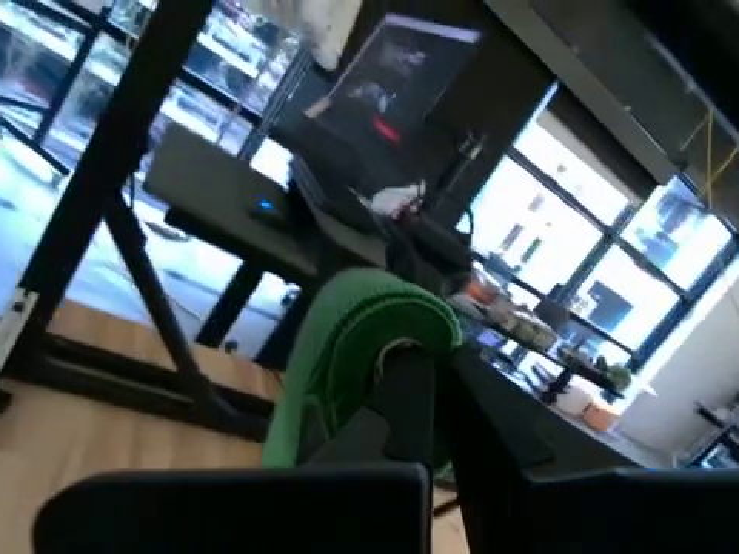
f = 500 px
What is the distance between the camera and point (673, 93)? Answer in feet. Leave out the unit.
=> 11.6
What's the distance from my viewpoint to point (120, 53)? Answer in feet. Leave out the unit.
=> 9.1
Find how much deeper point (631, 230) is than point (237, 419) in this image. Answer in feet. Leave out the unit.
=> 11.0
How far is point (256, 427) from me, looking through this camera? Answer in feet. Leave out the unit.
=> 2.2
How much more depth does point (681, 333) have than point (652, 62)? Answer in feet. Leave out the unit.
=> 2.8
